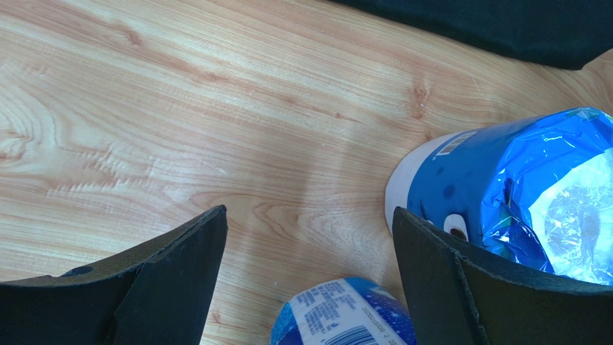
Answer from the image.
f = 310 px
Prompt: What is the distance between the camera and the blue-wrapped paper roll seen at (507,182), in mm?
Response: The camera is 138 millimetres from the blue-wrapped paper roll seen at (507,182).

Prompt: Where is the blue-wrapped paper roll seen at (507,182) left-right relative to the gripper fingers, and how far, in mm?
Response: Roughly 89 millimetres right for the blue-wrapped paper roll seen at (507,182).

